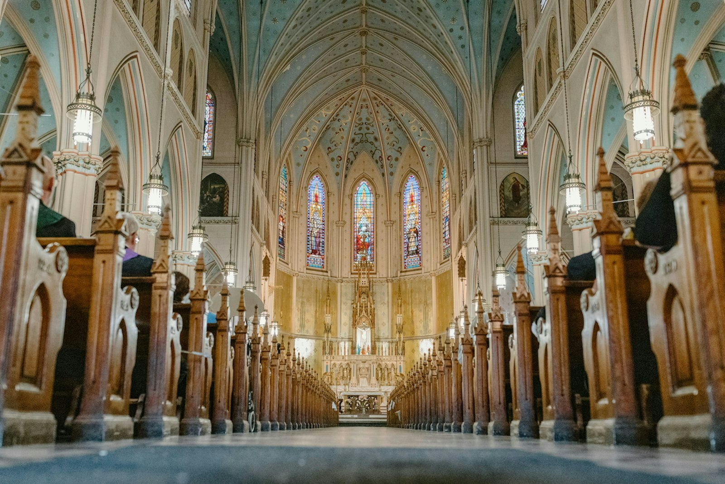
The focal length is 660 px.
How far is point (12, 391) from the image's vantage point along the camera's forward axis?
3707 mm

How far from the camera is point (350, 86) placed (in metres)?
30.5

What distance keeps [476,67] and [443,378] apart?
1345cm

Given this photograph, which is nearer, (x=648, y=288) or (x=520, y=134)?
(x=648, y=288)

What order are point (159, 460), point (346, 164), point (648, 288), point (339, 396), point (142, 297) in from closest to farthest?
point (159, 460) → point (648, 288) → point (142, 297) → point (339, 396) → point (346, 164)

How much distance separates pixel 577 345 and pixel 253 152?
19.1 m

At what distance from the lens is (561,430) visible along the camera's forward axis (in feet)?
19.2

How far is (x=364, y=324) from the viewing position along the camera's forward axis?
31609 mm

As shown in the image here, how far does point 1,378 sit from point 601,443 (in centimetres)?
394

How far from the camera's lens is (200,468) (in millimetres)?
2059

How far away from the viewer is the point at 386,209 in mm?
34438

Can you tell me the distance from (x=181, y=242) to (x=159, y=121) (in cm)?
330

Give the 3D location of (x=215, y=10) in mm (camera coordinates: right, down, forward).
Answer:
(-4277, -6743, 19328)

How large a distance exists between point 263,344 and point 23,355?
805cm

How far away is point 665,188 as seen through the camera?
3943 mm

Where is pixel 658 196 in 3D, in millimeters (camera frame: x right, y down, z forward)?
(1784, -273, 3990)

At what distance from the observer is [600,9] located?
1268cm

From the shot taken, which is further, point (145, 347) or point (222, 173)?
point (222, 173)

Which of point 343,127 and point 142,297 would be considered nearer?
point 142,297

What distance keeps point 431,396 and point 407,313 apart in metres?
17.9

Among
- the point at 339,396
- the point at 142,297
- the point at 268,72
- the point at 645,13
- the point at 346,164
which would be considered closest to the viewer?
the point at 142,297

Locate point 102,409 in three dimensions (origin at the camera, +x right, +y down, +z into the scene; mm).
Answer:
(-1788, 1151, 4559)

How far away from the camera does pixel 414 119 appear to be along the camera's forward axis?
104ft
